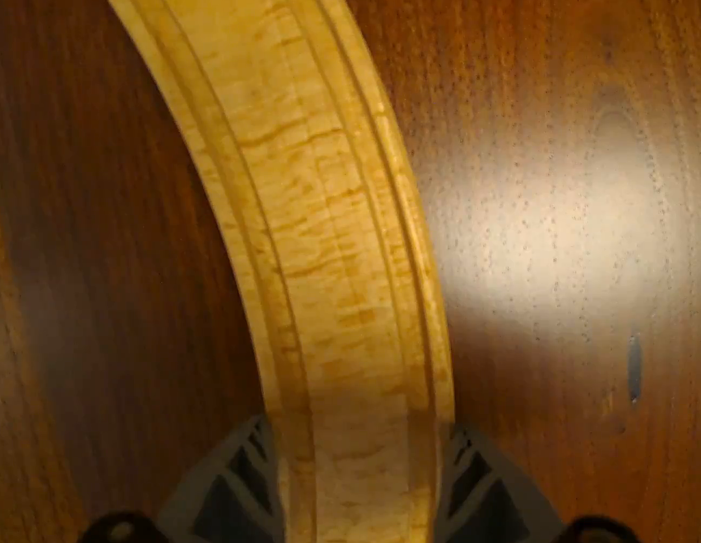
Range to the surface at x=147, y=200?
116 mm
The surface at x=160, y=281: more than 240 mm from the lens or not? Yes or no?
no
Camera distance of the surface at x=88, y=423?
125 mm
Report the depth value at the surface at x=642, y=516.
122 mm
